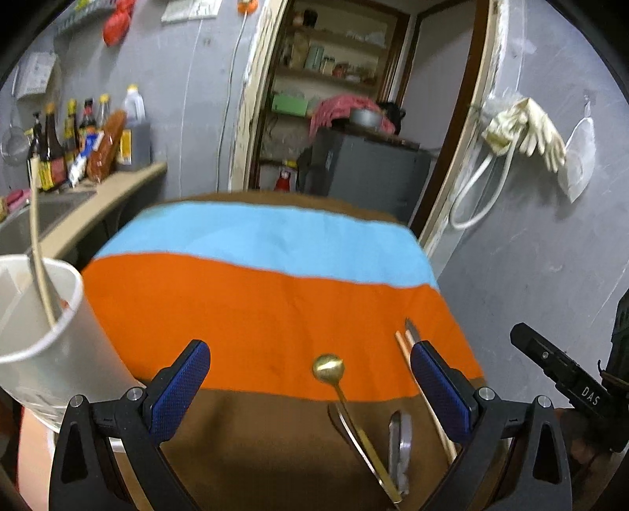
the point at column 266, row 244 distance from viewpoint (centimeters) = 32
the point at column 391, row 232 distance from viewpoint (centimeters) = 41
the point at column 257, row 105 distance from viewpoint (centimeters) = 55
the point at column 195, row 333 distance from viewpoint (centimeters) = 20
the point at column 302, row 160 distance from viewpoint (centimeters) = 152
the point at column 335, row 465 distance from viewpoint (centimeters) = 14
